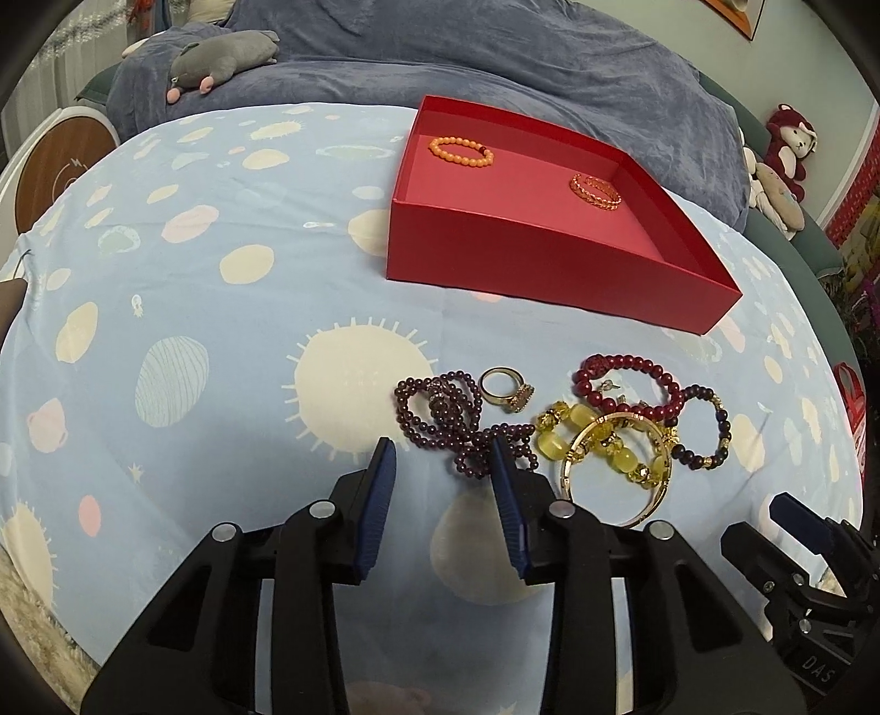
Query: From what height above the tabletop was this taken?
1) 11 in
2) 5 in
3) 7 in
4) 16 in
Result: 2) 5 in
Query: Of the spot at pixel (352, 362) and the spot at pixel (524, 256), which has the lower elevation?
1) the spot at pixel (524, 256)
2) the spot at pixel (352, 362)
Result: 2) the spot at pixel (352, 362)
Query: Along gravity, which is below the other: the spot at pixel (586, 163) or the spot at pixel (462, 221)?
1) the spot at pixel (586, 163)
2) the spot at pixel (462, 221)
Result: 1) the spot at pixel (586, 163)
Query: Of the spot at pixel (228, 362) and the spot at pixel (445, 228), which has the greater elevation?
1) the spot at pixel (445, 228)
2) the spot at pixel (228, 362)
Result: 1) the spot at pixel (445, 228)
